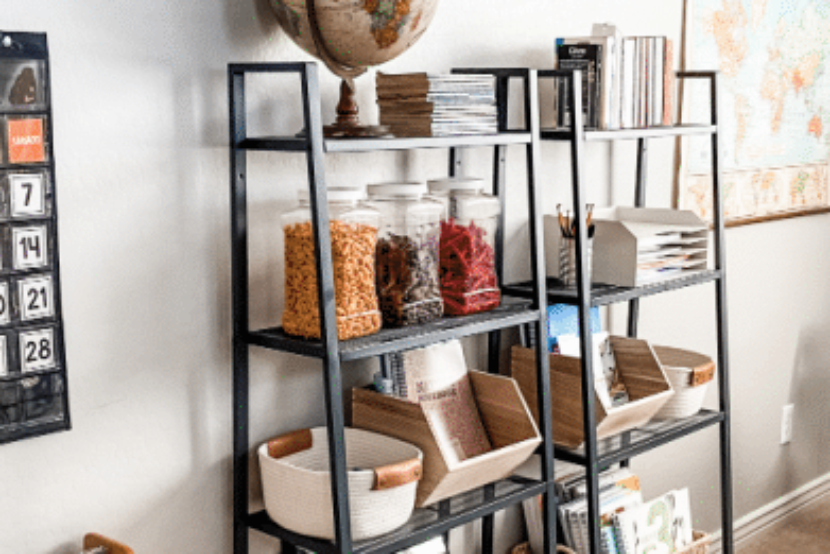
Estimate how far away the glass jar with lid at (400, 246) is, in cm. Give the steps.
Edges: (402, 183), (416, 324)
True size ~ 25.5 cm
Size in the image = sqrt((416 - 402)**2 + (324 - 183)**2) = 142 px
Focal length ~ 1190 px
Distance = focal length * true size / size in the image = 1190 * 25.5 / 142 = 213.7 cm
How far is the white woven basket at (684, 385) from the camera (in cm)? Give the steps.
Edges: (678, 347), (678, 419)
True size ~ 16.8 cm
Size in the image = 419 - 347 = 72 px
Distance = focal length * true size / size in the image = 1190 * 16.8 / 72 = 277.7 cm
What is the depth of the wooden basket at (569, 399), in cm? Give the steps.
Edges: (520, 391), (672, 391)
True size ~ 32.8 cm
Size in the image = 672 - 520 = 152 px
Distance = focal length * true size / size in the image = 1190 * 32.8 / 152 = 256.8 cm
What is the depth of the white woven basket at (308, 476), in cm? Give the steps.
Edges: (259, 472), (423, 472)
True size ~ 27.7 cm
Size in the image = 423 - 259 = 164 px
Distance = focal length * true size / size in the image = 1190 * 27.7 / 164 = 201.0 cm
